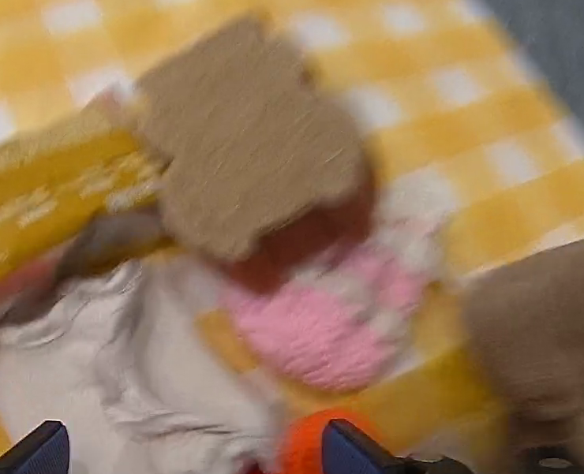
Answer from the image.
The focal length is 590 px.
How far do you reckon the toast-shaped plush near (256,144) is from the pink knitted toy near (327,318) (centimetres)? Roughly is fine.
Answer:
approximately 6 centimetres
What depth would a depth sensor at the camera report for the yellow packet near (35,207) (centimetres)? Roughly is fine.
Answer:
approximately 19 centimetres
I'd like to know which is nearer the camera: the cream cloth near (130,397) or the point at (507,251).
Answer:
the cream cloth near (130,397)
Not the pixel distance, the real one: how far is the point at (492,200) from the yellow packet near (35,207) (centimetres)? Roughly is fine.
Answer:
approximately 21 centimetres
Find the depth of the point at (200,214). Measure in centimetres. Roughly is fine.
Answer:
approximately 19 centimetres
